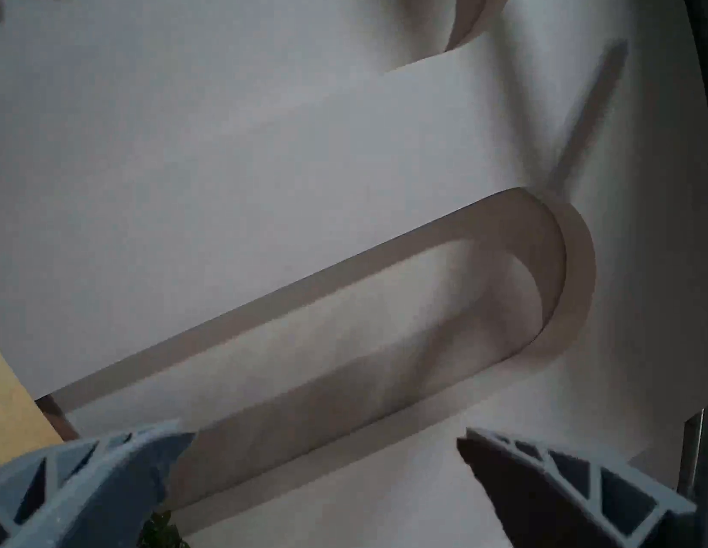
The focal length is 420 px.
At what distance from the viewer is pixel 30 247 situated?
114.7 centimetres

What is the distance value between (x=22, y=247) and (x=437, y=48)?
61.01 inches

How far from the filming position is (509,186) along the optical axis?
1509 mm

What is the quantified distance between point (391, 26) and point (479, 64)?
340 mm

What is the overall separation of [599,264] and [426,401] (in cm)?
92.8

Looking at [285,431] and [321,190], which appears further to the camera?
[285,431]

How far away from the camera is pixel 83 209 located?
1.171m

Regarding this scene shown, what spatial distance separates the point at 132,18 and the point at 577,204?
1.704 meters

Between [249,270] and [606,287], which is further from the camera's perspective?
[606,287]

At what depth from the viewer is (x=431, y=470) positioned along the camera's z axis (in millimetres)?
1761

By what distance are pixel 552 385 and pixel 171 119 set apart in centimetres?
184.5

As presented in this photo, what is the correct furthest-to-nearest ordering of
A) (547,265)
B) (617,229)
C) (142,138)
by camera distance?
(547,265), (617,229), (142,138)

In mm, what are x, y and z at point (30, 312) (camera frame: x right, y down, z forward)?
(-1027, 109, 1185)

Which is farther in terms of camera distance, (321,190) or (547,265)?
(547,265)

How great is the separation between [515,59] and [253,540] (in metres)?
2.109

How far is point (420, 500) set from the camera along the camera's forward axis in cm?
179.3

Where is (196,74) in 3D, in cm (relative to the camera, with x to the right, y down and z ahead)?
(-50.9, -66.4, 133.0)

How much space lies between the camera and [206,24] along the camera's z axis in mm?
1302

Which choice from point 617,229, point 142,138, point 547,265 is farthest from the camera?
point 547,265

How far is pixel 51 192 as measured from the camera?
50.66 inches

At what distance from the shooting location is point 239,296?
4.437 feet

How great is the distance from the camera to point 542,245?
1.840m

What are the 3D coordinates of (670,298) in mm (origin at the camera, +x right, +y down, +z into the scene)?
(1507, 98, 1884)
